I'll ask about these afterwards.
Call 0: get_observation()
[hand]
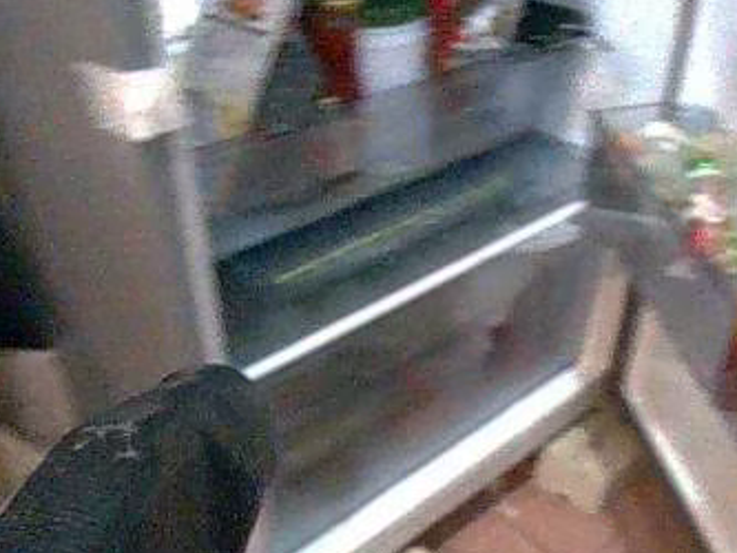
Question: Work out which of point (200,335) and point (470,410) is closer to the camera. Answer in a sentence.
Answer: Point (200,335) sits closer.

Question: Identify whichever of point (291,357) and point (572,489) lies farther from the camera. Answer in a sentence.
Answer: The more distant is point (572,489).

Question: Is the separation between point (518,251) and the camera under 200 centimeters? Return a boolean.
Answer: True

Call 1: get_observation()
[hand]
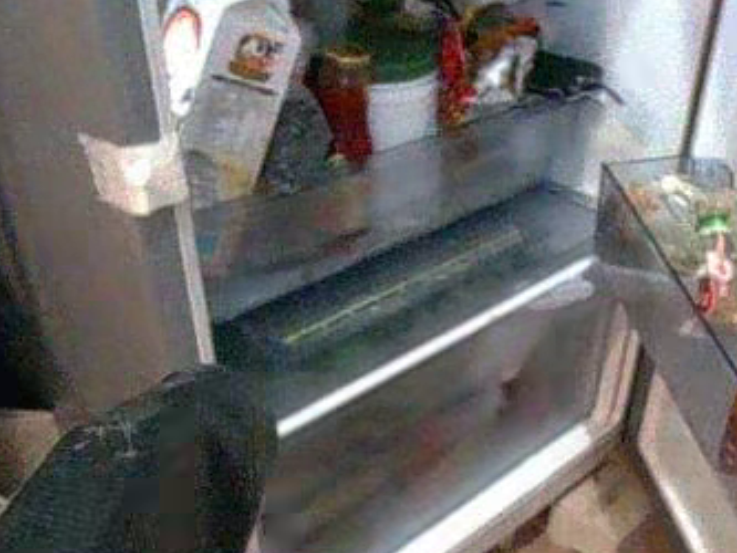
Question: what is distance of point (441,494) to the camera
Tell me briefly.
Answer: Approximately 88.3 centimeters.

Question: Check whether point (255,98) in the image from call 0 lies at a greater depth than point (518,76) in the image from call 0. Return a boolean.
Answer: False

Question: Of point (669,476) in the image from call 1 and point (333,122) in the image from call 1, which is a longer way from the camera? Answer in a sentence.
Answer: Point (669,476) in the image from call 1 is further.

